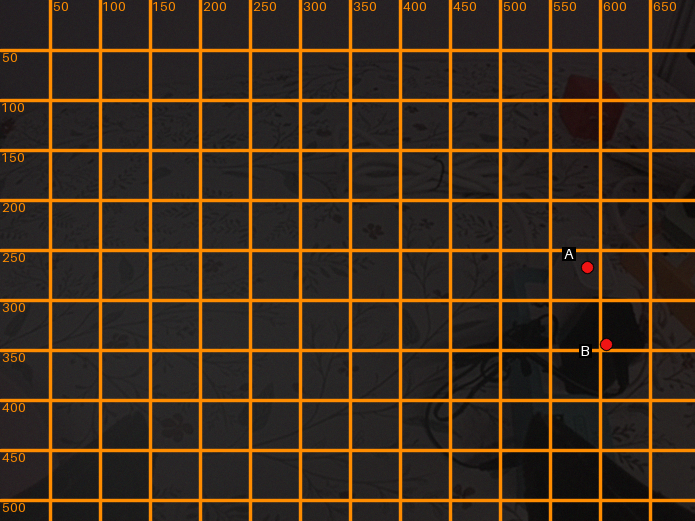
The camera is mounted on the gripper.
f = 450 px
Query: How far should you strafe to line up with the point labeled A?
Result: Right: 14.6cm.
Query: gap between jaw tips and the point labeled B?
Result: 16.4cm.
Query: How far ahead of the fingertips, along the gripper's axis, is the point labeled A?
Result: 13.8cm.
